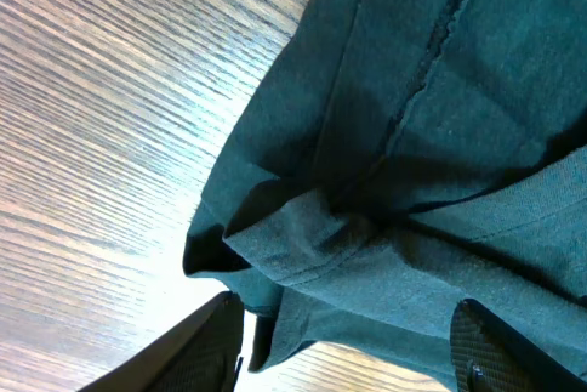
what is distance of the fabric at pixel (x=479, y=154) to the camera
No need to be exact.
13 cm

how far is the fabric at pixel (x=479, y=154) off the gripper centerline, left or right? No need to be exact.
4 cm right

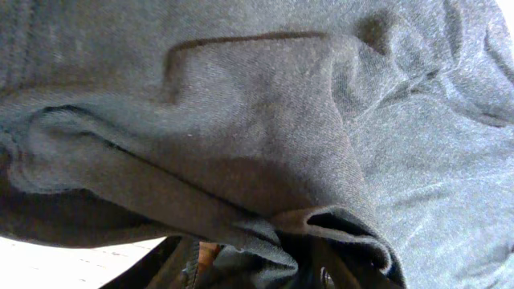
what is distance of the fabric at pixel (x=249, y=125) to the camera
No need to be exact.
10 cm

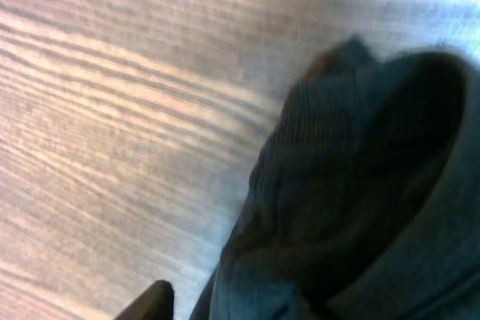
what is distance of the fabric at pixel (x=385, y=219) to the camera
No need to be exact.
11 cm

